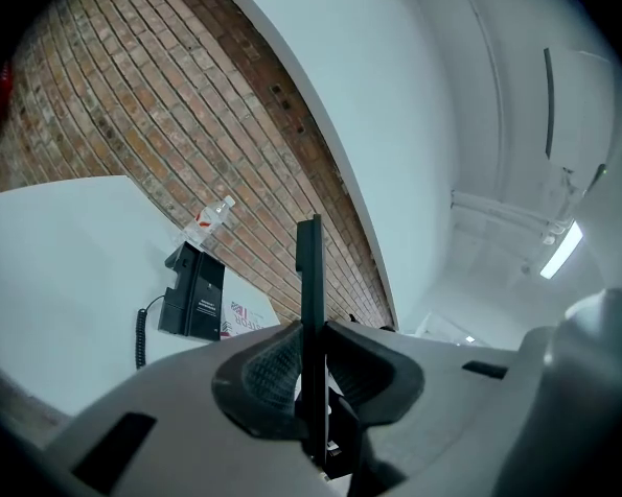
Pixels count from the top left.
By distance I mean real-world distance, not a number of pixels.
What's the length of the vector from the point at (367, 218) to the point at (352, 120)? Answer: 19.1 inches
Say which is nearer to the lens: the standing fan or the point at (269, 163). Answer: not in the image
Find the handset. Give the pixel, then the depth in inches. Answer: (309, 282), 4.6 inches
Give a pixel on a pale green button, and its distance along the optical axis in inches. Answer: no pale green button visible
